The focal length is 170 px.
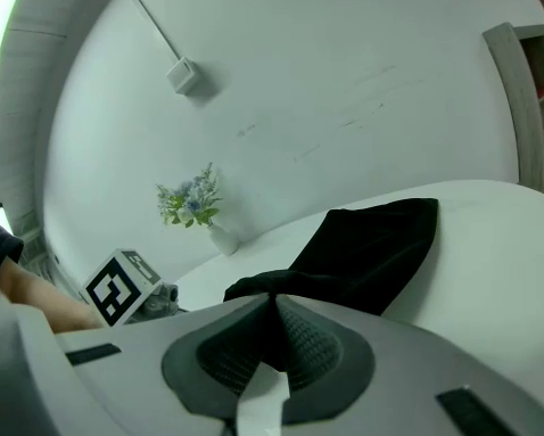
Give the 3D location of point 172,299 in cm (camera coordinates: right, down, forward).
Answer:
(-12.4, 10.4, 19.0)

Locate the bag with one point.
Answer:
(361, 247)

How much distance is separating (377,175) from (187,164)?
2.072ft

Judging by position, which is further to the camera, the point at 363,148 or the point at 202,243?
the point at 202,243

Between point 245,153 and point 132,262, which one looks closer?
point 132,262

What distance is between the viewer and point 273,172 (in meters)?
0.523

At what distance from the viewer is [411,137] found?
39.7 centimetres

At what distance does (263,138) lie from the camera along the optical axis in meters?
0.486

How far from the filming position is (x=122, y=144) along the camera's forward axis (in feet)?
1.887

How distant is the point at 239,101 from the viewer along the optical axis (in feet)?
1.478

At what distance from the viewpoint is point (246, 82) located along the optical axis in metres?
0.423

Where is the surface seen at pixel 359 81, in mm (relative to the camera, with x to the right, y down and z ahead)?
(242, -375, 368)

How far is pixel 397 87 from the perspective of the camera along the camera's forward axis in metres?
0.349

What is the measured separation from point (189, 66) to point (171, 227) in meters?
0.611

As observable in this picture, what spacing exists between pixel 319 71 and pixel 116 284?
0.601 metres

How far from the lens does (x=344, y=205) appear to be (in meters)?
0.478

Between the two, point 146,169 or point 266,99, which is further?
point 146,169

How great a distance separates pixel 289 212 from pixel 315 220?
0.356 ft
